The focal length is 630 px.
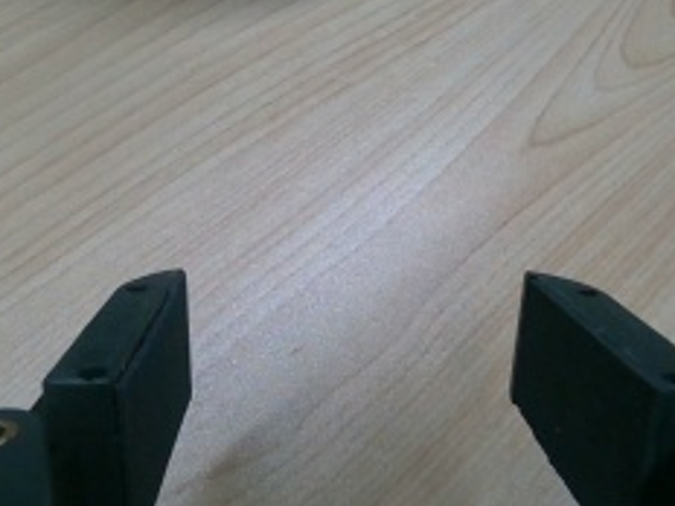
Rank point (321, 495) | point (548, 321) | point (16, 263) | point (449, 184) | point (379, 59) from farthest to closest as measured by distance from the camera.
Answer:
point (379, 59) → point (449, 184) → point (16, 263) → point (321, 495) → point (548, 321)

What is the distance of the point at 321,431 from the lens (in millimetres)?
121

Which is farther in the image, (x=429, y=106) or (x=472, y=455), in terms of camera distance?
(x=429, y=106)

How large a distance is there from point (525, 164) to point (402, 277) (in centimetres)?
4.8

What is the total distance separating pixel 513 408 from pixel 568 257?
0.041m

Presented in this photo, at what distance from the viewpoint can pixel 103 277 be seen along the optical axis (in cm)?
13.8

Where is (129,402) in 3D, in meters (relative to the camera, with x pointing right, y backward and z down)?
(-0.023, -0.068, 0.017)

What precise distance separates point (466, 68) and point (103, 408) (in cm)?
15.2

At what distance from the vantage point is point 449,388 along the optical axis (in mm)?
128

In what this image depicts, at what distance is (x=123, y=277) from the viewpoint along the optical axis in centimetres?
13.9

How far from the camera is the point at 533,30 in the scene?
0.197m

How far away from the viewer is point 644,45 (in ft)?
0.640

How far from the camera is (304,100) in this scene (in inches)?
6.86

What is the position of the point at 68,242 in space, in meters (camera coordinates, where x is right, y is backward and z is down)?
(-0.063, -0.143, -0.002)

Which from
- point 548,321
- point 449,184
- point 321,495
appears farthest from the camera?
point 449,184

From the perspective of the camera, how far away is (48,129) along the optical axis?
16.3 centimetres

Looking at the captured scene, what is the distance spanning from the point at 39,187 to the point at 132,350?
0.321ft

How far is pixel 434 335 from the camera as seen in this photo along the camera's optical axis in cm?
13.5

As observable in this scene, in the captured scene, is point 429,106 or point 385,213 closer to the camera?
point 385,213

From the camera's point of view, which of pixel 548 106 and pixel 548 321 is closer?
pixel 548 321

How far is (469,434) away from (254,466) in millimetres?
42

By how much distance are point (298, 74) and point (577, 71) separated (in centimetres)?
8.0

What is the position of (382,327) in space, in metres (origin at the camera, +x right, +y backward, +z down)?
(0.009, -0.135, 0.016)
